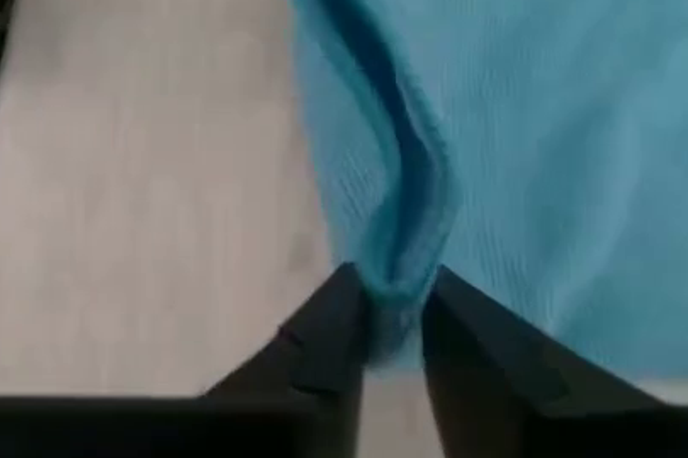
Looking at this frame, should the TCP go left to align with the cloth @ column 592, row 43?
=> No.
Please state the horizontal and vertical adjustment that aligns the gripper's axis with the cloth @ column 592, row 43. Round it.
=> 0.07 m right, 0.04 m up.
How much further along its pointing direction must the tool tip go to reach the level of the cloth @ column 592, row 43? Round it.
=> Around 0.09 m.
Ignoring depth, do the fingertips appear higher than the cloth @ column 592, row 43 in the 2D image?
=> No.
